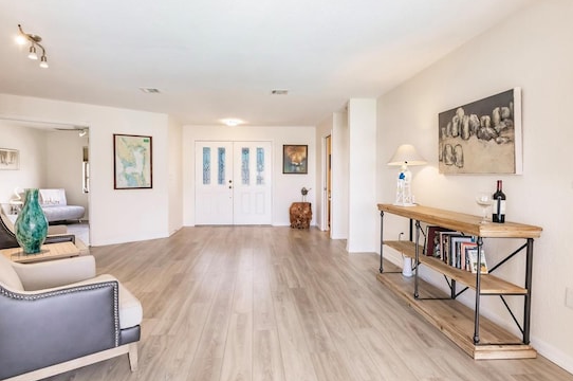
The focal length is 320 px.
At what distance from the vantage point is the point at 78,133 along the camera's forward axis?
25.0 feet

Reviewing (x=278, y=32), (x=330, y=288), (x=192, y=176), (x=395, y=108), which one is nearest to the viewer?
(x=278, y=32)

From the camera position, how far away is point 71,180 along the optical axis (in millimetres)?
7690

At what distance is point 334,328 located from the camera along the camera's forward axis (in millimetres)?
2468

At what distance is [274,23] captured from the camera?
7.72 ft

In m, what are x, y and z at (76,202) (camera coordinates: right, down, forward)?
(-5.28, 0.30, 7.73)

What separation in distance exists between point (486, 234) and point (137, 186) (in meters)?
5.15

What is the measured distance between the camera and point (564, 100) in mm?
2006

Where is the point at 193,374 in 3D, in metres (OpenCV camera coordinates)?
(-0.55, 1.08, 1.87)

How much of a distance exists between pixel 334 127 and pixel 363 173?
136cm

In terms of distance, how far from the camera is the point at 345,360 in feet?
6.73

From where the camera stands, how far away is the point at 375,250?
484 cm

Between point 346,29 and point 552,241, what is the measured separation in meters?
2.01

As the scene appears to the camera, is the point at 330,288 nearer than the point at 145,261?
Yes

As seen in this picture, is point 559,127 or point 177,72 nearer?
point 559,127

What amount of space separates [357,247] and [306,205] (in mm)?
2384

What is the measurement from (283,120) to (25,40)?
14.8 ft

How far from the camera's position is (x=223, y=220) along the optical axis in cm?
737

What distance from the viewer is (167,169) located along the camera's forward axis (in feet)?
19.1

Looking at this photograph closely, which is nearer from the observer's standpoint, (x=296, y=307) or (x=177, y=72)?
(x=296, y=307)

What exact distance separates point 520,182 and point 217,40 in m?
2.53

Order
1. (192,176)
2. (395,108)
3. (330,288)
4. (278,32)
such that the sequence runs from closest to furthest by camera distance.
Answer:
(278,32) → (330,288) → (395,108) → (192,176)

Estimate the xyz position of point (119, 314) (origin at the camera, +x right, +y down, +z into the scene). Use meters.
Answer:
(-0.95, 0.71, 1.78)
